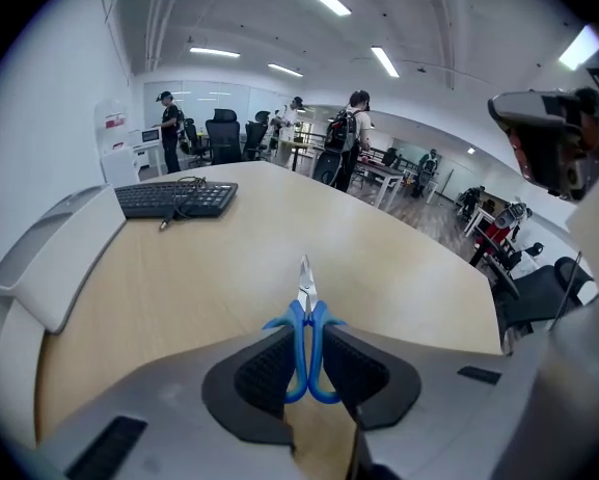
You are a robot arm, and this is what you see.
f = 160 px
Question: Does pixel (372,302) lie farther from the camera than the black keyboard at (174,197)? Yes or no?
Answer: no

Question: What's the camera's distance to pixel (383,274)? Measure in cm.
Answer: 22.0 cm

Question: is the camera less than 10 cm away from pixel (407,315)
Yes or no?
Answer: no

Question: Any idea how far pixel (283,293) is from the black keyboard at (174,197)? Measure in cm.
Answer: 30.7 cm

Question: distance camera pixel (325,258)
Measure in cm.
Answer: 23.3 cm

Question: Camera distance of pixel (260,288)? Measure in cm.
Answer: 17.4 cm

